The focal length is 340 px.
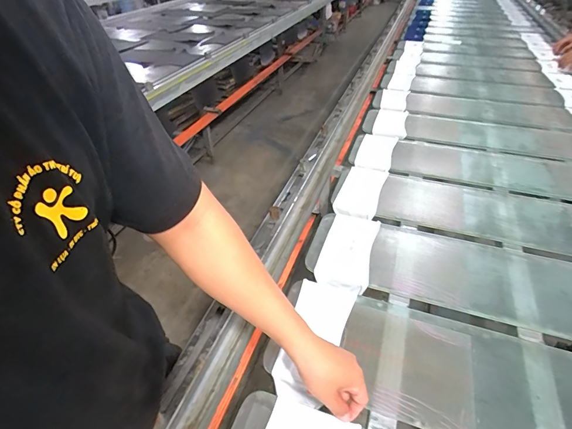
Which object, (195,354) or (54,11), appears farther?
(195,354)

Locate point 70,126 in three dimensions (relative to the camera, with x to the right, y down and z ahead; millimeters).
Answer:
(-141, -57, 219)

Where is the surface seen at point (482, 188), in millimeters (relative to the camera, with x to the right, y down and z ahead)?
(544, -72, 932)

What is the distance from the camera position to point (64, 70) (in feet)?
0.688

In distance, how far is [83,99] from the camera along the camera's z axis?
0.224 metres

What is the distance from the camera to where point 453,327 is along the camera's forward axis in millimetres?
610

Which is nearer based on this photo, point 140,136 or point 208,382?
point 140,136

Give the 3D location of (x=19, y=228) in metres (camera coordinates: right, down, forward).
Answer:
(-0.150, 0.008, 0.189)

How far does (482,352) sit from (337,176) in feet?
2.123

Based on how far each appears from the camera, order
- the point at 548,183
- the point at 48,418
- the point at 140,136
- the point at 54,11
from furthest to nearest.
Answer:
the point at 548,183
the point at 140,136
the point at 48,418
the point at 54,11

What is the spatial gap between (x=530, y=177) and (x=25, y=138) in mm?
1182

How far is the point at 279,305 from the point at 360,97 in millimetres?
1253

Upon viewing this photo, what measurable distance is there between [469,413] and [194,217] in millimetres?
493

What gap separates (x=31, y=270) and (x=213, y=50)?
2.519m

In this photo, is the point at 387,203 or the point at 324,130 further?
the point at 324,130

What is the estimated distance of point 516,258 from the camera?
741mm

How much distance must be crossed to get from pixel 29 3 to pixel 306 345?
0.411 m

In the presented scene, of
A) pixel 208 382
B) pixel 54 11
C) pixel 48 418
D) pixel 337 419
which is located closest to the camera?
pixel 54 11

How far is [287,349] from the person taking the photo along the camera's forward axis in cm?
43.6

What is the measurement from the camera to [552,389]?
0.527 metres

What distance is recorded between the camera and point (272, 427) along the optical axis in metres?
0.496

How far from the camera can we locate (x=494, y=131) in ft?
4.062

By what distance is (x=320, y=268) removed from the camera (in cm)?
71.9
